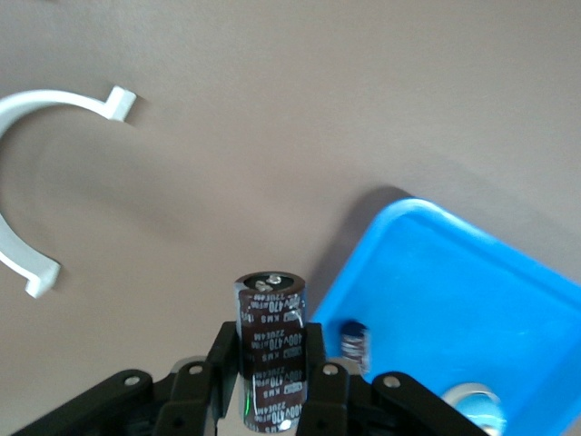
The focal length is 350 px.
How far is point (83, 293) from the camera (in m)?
0.33
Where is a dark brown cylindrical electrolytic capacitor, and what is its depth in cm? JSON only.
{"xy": [270, 320], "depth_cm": 13.4}
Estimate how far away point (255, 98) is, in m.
0.29
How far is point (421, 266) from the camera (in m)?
0.35
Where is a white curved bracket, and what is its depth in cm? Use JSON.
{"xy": [31, 263], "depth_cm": 30.6}
